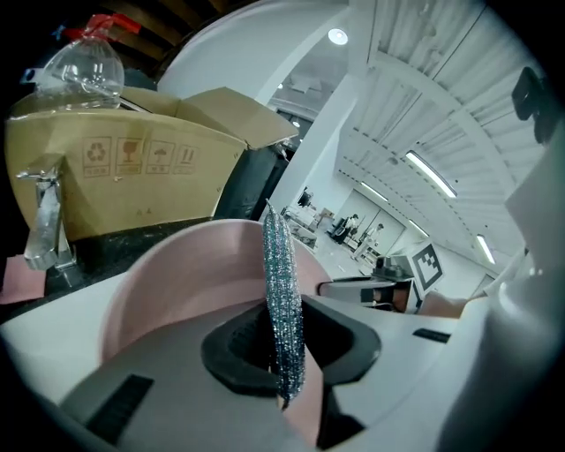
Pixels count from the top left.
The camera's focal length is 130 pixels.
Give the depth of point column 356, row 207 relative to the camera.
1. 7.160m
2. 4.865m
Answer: 2
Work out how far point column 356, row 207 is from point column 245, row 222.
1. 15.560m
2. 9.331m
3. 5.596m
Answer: 3
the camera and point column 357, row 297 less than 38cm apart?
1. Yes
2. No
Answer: 1
